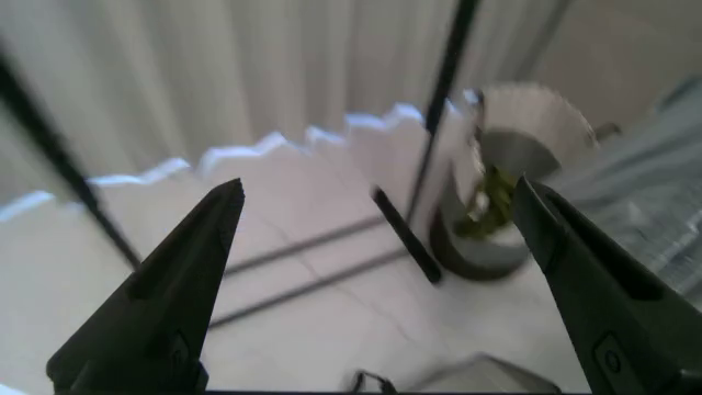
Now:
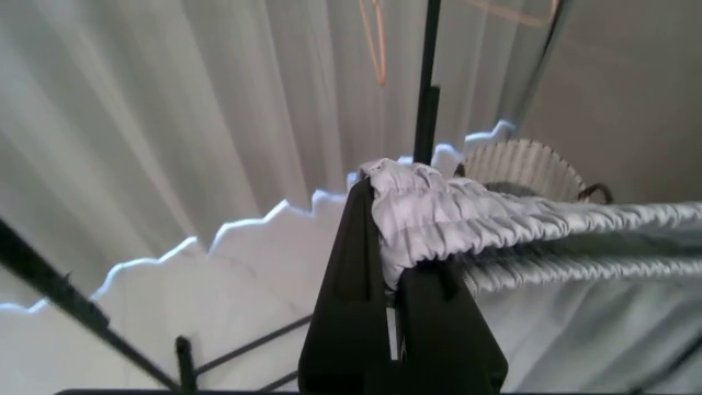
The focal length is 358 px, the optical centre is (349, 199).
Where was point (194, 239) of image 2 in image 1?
[182, 162]
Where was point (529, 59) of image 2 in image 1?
[540, 24]
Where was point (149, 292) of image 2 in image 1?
[130, 208]
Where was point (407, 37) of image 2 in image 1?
out of view
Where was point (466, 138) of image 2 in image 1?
[467, 98]
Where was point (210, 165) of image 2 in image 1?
[208, 79]
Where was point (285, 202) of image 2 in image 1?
[280, 134]
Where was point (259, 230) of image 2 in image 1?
[254, 162]
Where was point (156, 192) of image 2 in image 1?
[147, 101]
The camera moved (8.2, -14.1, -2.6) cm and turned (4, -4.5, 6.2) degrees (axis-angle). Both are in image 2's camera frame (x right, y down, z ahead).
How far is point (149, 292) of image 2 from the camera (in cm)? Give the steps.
Match in image 1: (130, 208)
Lens distortion: small
Corrected for the turn = (130, 208) rotated by (-4, 4.5, -6.2) degrees = (169, 253)
Shift in y = 253 − 292 = -39 px
Pixels from centre = 253 − 199 = 54 px
Depth = (focal length × move down − pixels from centre × move ahead) / shift = (358 × (-14.1) − 54 × (-2.6)) / (-39) = (-5047.8 − (-140.4)) / (-39) = -4907.4 / (-39) = 125.8 cm
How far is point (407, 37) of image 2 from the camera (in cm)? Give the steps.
Match in image 1: out of view, so can't triangulate
Estimated depth ≈ 124.4 cm
